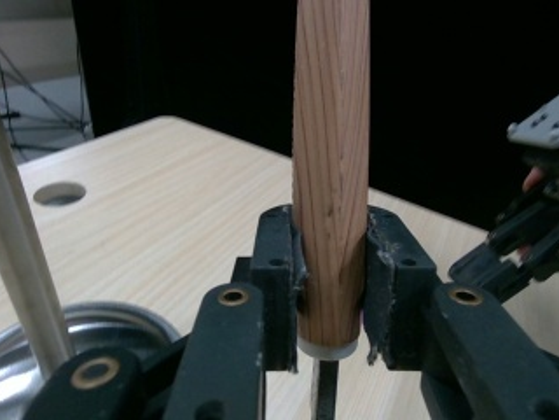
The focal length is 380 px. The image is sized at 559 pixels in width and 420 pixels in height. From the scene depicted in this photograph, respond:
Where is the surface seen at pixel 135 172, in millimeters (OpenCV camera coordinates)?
(-178, -47, 477)

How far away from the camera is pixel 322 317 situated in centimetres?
9.6

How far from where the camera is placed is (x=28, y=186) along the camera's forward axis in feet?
1.386

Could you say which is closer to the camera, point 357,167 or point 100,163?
point 357,167

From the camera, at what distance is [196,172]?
500mm

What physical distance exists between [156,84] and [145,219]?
1.026m

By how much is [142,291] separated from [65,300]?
0.057 meters

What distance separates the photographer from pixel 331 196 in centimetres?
9.2

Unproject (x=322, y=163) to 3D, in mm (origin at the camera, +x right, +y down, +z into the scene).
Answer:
(10, -11, 91)

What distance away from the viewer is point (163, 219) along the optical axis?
407 millimetres

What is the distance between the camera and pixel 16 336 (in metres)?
0.256

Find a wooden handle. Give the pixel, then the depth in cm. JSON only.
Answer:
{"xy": [327, 167], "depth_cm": 9.1}

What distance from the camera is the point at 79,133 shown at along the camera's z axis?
5.768 feet

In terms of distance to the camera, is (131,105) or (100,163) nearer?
(100,163)

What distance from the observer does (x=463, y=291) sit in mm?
73

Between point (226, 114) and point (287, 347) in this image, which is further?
point (226, 114)

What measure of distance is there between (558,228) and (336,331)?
236 millimetres

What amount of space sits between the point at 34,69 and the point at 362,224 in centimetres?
169.4
